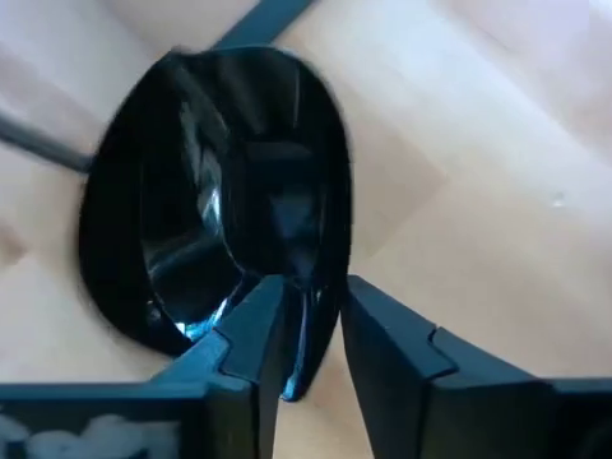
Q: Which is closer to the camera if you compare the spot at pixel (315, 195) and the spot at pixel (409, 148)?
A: The spot at pixel (315, 195), by the look of it.
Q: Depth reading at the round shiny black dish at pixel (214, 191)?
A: Roughly 134 mm.
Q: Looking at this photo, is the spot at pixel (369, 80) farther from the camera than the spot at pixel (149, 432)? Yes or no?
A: Yes
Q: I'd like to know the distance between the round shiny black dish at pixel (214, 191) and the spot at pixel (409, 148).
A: Around 74 mm, point to point.
